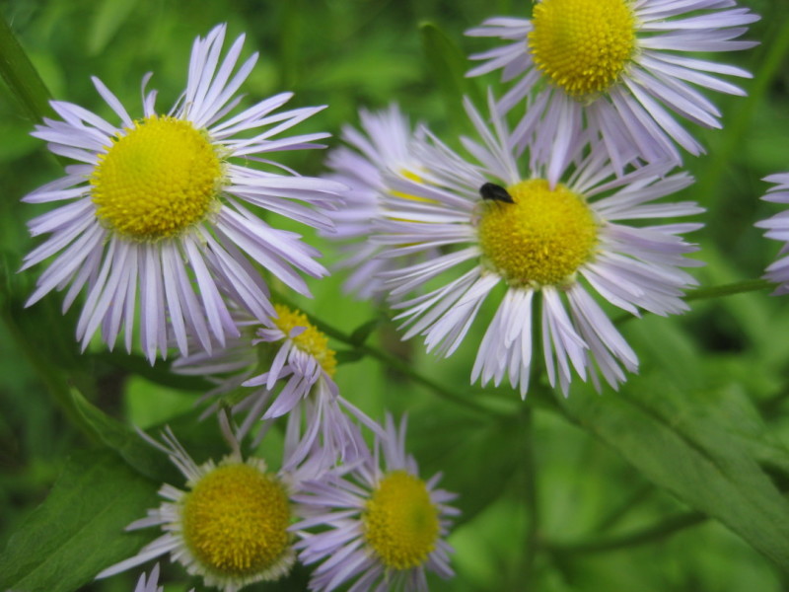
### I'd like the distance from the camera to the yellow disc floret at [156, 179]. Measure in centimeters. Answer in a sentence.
The yellow disc floret at [156, 179] lies at roughly 7.9 cm from the camera.

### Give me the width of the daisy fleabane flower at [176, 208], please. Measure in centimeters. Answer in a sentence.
The span of the daisy fleabane flower at [176, 208] from edge to edge is 2.0 cm.

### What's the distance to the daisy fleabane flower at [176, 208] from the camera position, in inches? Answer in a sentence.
The daisy fleabane flower at [176, 208] sits 3.1 in from the camera.

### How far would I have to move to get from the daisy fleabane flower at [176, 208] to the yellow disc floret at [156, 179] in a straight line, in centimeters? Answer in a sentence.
A straight line from the daisy fleabane flower at [176, 208] to the yellow disc floret at [156, 179] would be 0.2 cm long.

